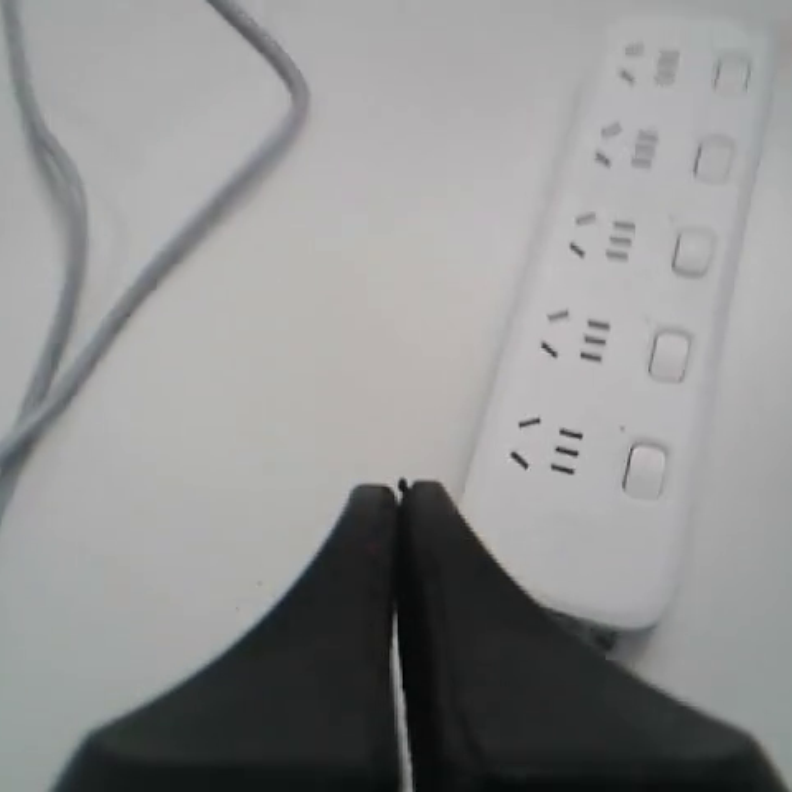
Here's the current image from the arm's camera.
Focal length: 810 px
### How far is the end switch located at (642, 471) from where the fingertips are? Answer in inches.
about 7 in

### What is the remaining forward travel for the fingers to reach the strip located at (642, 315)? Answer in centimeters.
about 17 cm

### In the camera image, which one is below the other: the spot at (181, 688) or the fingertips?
the spot at (181, 688)

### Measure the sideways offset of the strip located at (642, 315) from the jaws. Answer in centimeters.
9 cm to the right

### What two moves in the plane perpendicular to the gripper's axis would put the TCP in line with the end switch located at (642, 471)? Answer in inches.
3 in to the right, then 2 in down

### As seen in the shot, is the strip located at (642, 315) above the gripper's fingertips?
yes

